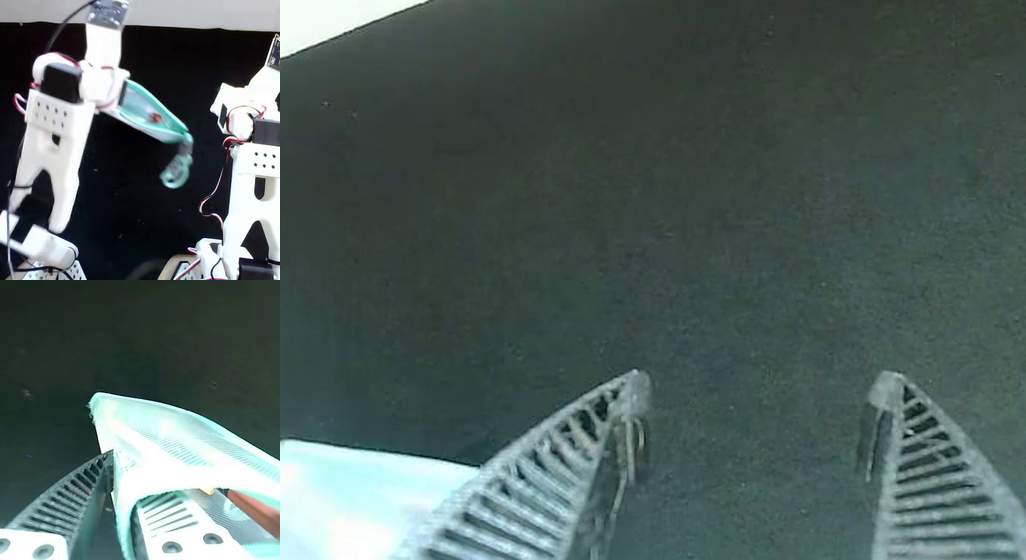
Input: What's the camera's distance to the black table cloth located at (798, 157)?
Output: 31.7 cm.
Input: Is pixel (811, 203) nearer than 50 cm to the camera or not? Write 1 for yes and 0 for no.
Output: 1
Input: Find the distance between pixel (703, 163) and the camera.
Output: Pixel (703, 163) sits about 33.0 cm away.
Input: Which is the more distant of pixel (882, 63) and pixel (510, 13)?
Output: I'd go with pixel (510, 13).
